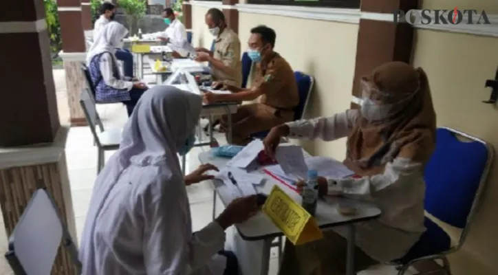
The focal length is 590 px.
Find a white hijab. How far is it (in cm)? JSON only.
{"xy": [143, 144], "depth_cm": 204.3}
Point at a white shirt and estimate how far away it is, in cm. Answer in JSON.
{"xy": [376, 191], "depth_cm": 225.5}
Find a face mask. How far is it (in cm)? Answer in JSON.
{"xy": [374, 110], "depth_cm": 237.3}
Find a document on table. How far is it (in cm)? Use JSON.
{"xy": [247, 155], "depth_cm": 255.6}
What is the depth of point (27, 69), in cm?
237.8
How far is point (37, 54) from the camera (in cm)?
238.0
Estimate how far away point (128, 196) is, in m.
1.882
